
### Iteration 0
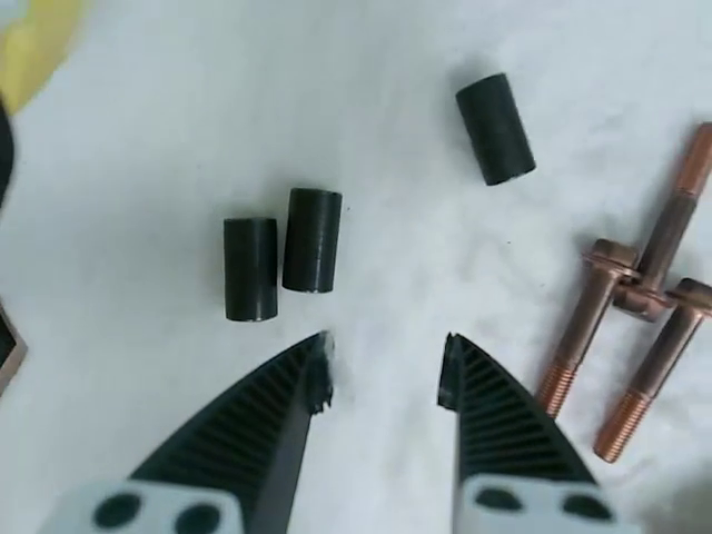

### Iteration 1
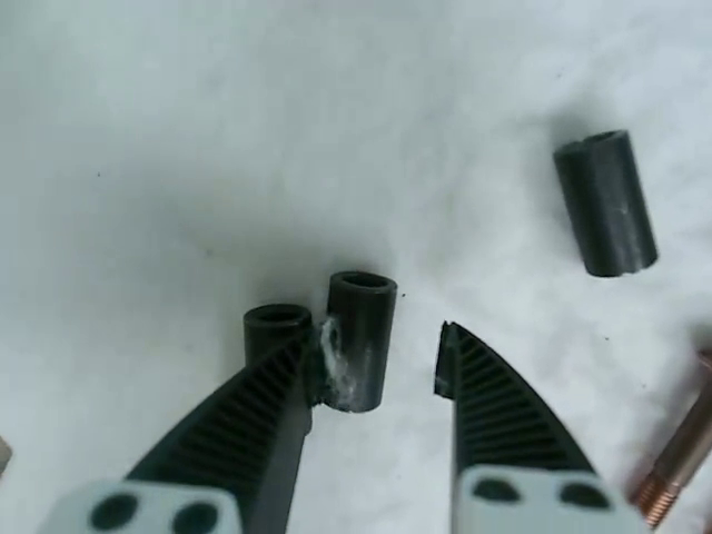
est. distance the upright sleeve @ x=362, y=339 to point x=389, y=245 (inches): 1.2
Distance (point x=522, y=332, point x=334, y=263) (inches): 2.3
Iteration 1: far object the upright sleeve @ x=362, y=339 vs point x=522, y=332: point x=522, y=332
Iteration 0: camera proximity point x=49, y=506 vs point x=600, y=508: point x=600, y=508
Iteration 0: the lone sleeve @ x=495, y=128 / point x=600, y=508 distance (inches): 4.8
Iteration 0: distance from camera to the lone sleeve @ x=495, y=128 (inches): 6.5
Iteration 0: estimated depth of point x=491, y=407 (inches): 4.0
